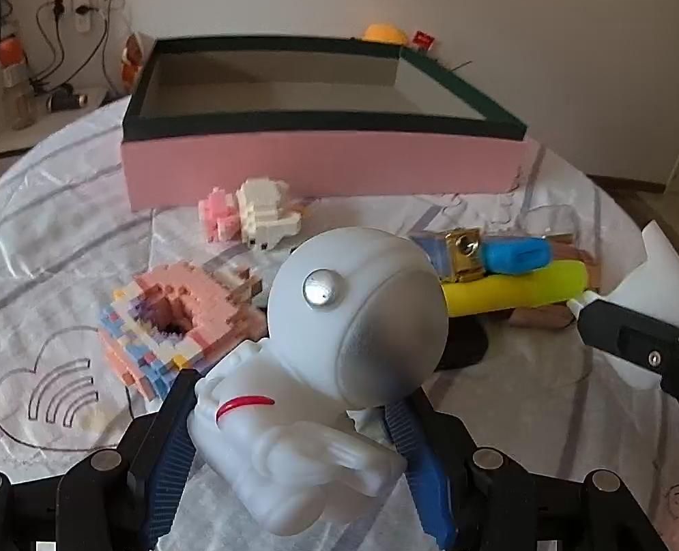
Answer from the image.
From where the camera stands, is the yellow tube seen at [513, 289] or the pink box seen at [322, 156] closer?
The yellow tube.
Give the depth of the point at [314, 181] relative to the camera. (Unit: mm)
About 257 mm.
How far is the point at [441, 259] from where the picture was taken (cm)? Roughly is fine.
About 15 cm.
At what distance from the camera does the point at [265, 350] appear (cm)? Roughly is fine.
About 10 cm.
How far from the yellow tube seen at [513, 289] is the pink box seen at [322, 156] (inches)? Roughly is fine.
About 6 in.
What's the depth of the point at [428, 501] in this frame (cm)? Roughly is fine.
About 8 cm.
